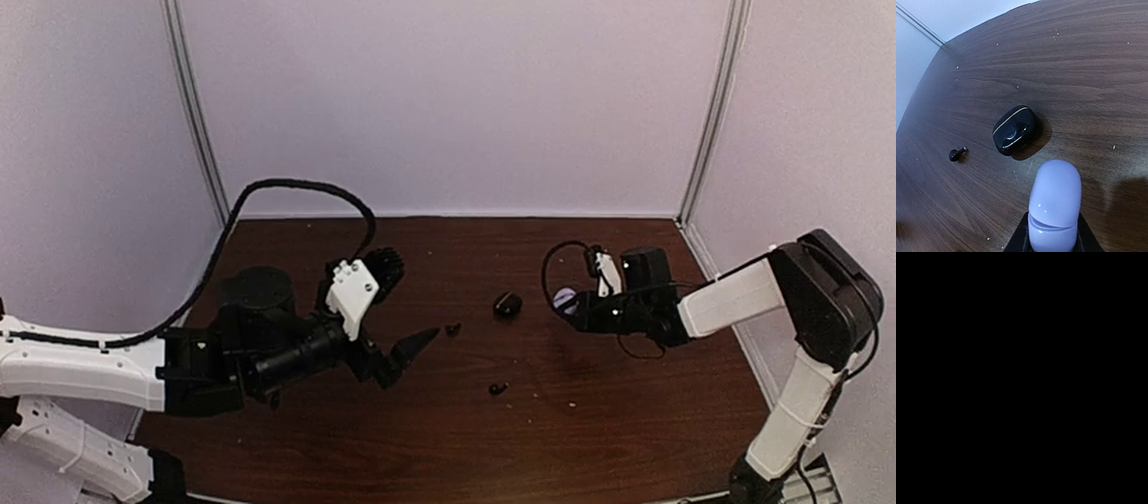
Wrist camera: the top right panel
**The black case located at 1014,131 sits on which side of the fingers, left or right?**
left

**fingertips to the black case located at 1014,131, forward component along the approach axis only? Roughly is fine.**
9cm

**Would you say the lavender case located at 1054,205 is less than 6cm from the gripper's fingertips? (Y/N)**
Y

